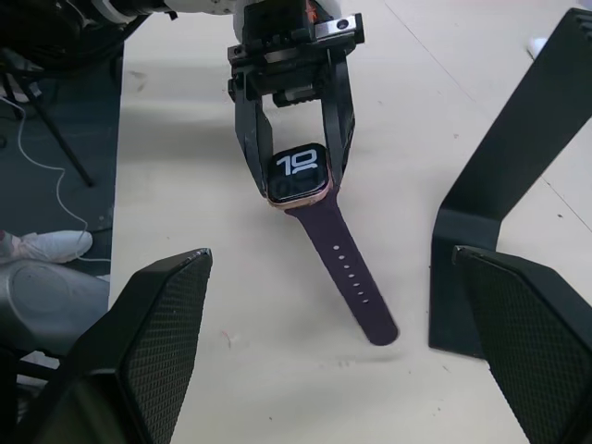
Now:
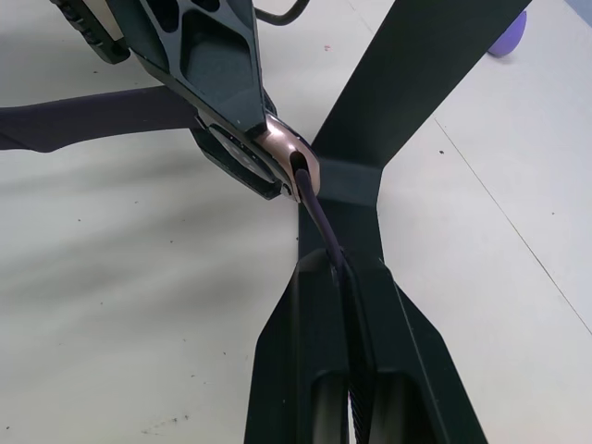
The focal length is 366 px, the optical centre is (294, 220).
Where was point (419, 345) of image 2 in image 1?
on the gripper
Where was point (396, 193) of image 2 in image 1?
[513, 244]
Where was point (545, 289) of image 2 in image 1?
out of view
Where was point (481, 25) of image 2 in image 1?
[573, 108]
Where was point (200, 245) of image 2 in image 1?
hidden
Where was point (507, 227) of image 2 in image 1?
out of view
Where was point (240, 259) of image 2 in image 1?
[382, 276]
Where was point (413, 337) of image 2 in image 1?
on the gripper
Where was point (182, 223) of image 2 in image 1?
hidden
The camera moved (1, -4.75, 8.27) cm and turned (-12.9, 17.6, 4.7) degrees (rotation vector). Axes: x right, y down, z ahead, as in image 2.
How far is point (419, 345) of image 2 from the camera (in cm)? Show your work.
Match in image 1: it moves with the camera, so can't triangulate
Depth ~ 6.3 cm
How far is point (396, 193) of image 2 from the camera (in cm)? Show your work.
Match in image 1: (513, 244)
Lens distortion: small
Corrected for the turn = (513, 244) rotated by (12.9, -17.6, -4.7) degrees = (380, 151)
Disparity in y = 151 - 193 = -42 px
Pixels from centre = 151 - 220 = -69 px
Depth = (focal length * move down - pixels from centre * move ahead) / disparity = (366 * (-4.75) - (-69) * 8.27) / (-42) = (-1738.5 - (-570.63)) / (-42) = -1167.87 / (-42) = 27.8 cm
